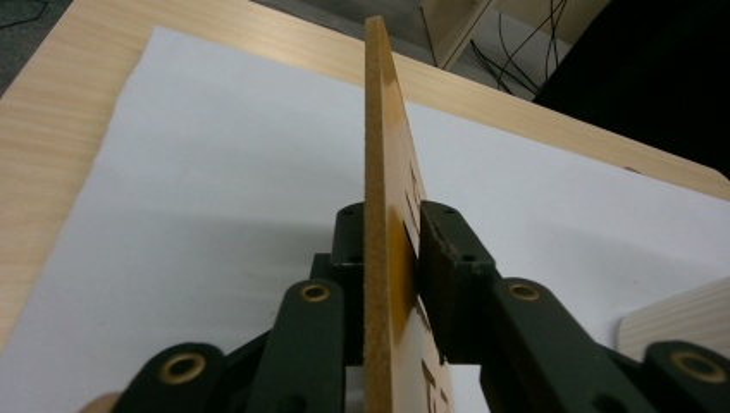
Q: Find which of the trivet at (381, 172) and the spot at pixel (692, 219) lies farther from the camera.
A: spot at pixel (692, 219)
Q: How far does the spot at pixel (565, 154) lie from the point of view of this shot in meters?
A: 0.348
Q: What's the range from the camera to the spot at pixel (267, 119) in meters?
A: 0.224
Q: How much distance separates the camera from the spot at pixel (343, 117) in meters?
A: 0.252
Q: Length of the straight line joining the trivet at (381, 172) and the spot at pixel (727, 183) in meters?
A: 0.691
